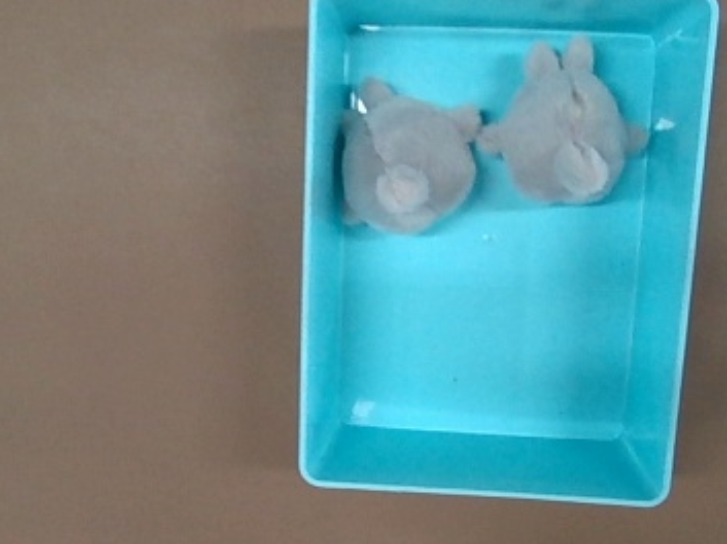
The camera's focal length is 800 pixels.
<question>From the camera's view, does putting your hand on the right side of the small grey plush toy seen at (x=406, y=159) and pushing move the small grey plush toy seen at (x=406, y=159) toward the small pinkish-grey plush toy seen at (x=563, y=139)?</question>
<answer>No.</answer>
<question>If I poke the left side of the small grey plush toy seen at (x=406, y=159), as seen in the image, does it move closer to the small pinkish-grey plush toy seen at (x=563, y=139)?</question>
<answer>Yes.</answer>
